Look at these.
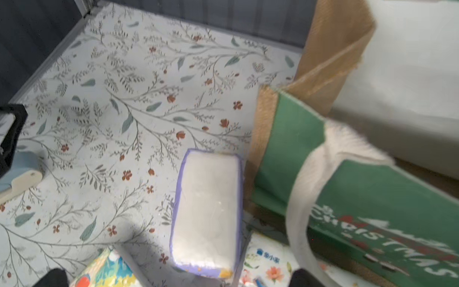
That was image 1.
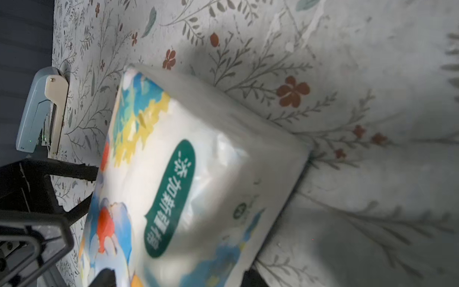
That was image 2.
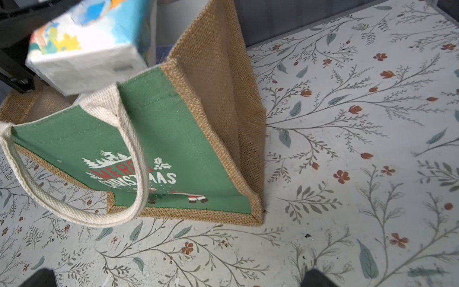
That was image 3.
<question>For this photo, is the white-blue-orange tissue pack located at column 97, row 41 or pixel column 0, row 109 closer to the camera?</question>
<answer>The white-blue-orange tissue pack located at column 97, row 41</answer>
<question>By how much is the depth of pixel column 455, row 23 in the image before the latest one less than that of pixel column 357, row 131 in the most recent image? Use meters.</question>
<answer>0.280 m</answer>
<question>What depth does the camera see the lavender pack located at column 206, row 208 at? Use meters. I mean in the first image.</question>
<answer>0.223 m</answer>
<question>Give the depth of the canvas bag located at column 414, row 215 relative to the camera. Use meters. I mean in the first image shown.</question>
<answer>0.168 m</answer>
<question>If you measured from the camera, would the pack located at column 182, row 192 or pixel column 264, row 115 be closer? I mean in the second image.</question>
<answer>The pack located at column 182, row 192</answer>
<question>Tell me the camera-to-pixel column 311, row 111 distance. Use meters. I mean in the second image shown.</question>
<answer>0.115 m</answer>
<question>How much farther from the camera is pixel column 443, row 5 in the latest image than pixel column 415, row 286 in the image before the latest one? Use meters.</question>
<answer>0.416 m</answer>
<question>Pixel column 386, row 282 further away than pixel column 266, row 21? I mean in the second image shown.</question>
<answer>No</answer>
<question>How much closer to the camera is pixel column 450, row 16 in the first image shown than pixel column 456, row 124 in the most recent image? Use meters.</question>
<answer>0.109 m</answer>
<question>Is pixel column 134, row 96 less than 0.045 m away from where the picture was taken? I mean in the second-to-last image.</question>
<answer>No</answer>
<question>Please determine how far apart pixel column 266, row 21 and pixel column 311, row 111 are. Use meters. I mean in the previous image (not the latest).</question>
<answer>0.050 m</answer>
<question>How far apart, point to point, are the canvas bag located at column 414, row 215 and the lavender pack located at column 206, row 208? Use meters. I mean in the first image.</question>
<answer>0.137 m</answer>
